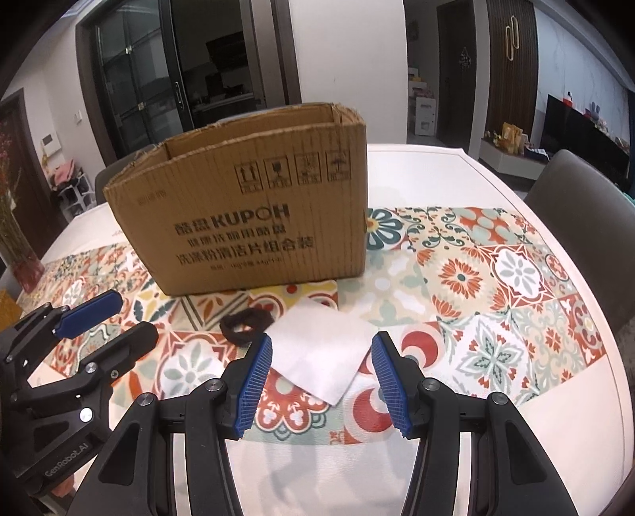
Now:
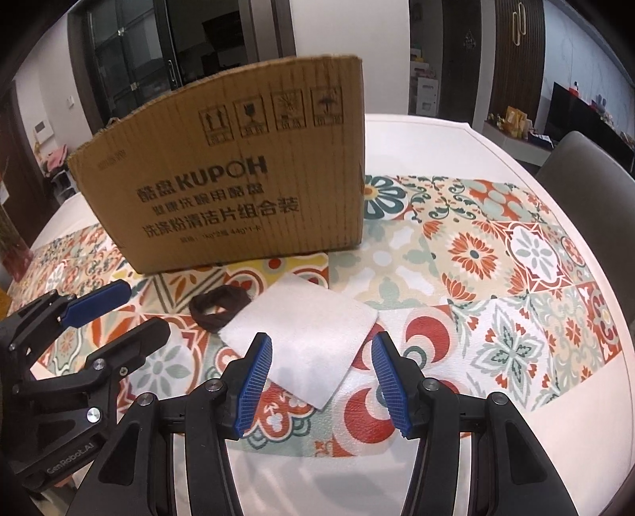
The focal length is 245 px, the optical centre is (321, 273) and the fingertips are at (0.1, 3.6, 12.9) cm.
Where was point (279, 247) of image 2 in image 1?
[296, 275]
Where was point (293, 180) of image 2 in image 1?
[310, 222]
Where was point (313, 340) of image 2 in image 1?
[326, 351]
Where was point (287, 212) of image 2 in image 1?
[304, 248]
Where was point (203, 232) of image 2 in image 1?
[232, 262]
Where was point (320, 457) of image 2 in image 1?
[334, 444]
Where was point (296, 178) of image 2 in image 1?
[313, 222]
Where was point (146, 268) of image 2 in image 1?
[175, 290]
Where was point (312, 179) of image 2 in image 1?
[326, 222]
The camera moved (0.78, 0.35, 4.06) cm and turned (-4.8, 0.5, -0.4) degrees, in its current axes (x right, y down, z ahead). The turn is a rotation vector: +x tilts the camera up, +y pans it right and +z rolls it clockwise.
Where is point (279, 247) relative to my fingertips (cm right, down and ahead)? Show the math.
In image 1: (296, 275)
Lens distortion: small
Without the rotation = (296, 275) rotated by (4.8, -0.5, 0.4) degrees = (294, 254)
Parallax in x = 294 − 279 = 15 px
Pixels from centre = 294 − 321 = -27 px
Depth = (focal length × move right − pixels from centre × move ahead) / parallax = (245 × 0.78 − (-27) × 4.06) / 15 = (191.1 − (-109.62)) / 15 = 300.72 / 15 = 20.0 cm
Right of the camera = (x − centre x) × depth / focal length = (279 − 321) × 20.0 / 245 = -3.4 cm
Down from the camera = (y − centre y) × depth / focal length = (247 − 273) × 20.0 / 245 = -2.1 cm
Offset = (right, down, depth) − fingertips = (-3.4, -2.1, 20.0) − (0.1, 3.6, 12.9) = (-3.5, -5.7, 7.1) cm
Between the fingers? no
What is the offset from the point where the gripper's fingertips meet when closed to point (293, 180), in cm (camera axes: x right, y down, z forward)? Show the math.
In image 1: (310, 222)
Lens distortion: too large to triangulate
Depth ≈ 14.8 cm
Right of the camera ≈ -1.8 cm
Down from the camera ≈ -6.0 cm
Offset = (right, down, depth) − fingertips = (-1.8, -6.0, 14.8) − (0.1, 3.6, 12.9) = (-1.9, -9.6, 1.9) cm
Between the fingers? no
